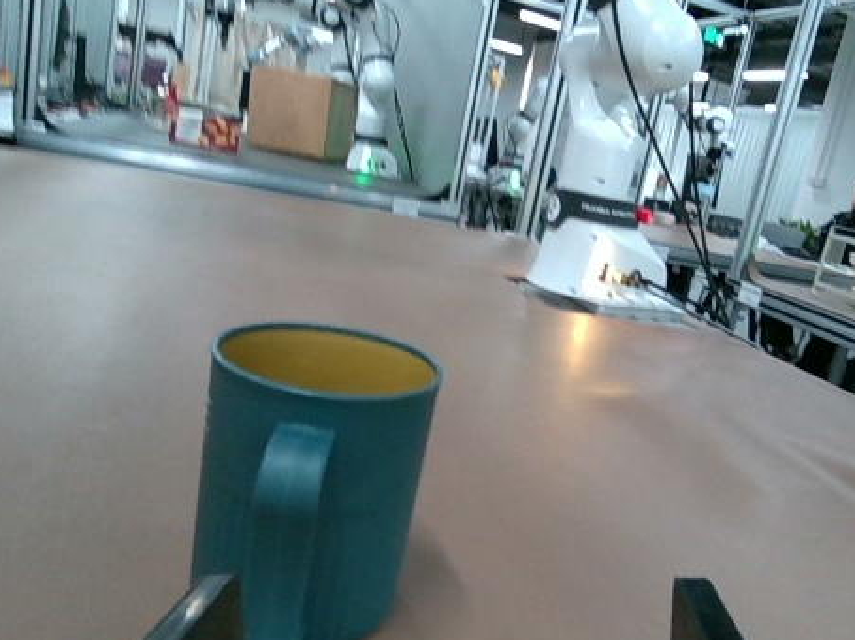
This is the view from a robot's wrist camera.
Splitting the photo down the middle, which half would be safe to throw away if the handle is needed, right or left?
Answer:
right
Suppose I mirror this picture across its horizontal axis. Would the handle then appear on the right or left?
Answer:
left
Turn this photo upside down. Is the gripper then to the right or left of the mug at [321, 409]?
Answer:
left
